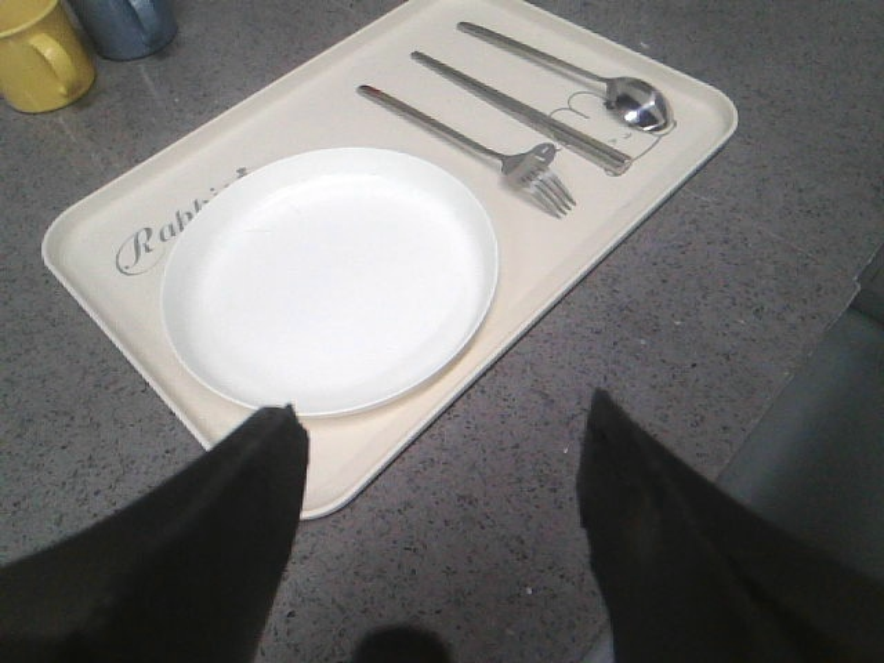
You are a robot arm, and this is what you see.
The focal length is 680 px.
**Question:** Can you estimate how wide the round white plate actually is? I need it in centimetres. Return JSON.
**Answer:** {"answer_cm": 18.1}

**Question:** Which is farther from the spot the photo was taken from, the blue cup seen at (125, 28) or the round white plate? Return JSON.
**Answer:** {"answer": "blue cup"}

